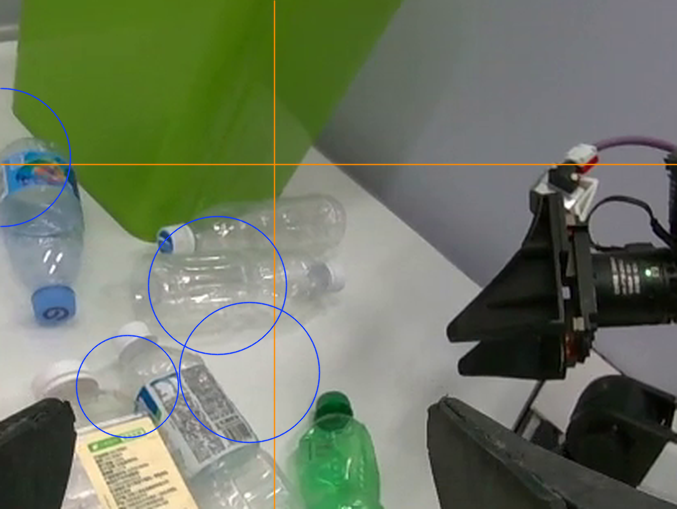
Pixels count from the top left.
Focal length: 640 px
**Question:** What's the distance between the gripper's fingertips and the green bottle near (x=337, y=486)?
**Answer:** 0.338m

